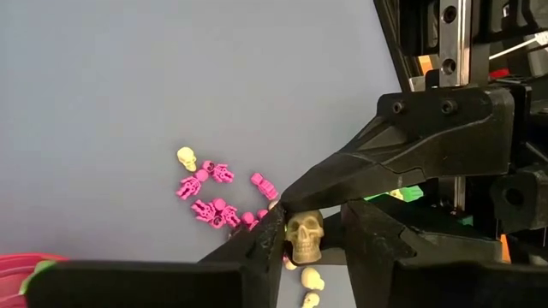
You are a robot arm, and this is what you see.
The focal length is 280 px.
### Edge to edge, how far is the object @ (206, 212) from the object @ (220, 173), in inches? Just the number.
1

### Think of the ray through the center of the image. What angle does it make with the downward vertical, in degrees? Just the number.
36

